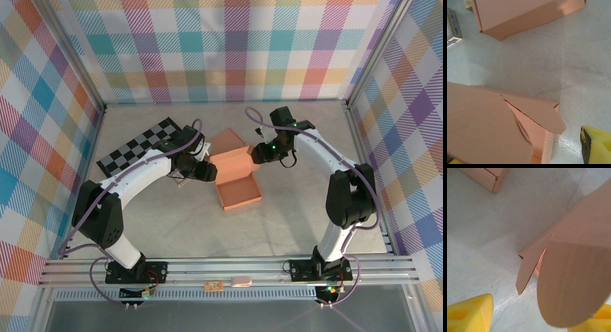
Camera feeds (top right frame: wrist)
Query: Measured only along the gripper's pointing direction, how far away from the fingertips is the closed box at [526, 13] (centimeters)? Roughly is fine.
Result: 13
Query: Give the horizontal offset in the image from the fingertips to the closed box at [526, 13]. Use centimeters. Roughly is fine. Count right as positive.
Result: -3
